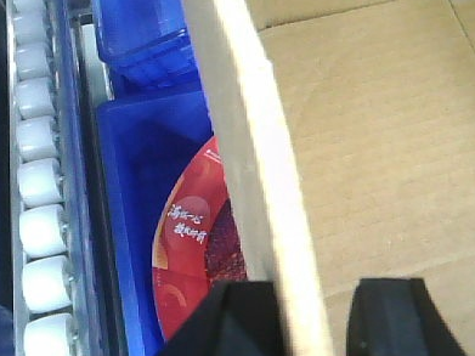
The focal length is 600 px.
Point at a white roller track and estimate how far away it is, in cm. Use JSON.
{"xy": [39, 236], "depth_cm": 40.1}
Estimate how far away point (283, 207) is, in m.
0.096
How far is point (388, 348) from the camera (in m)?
0.089
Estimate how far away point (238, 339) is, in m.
0.093
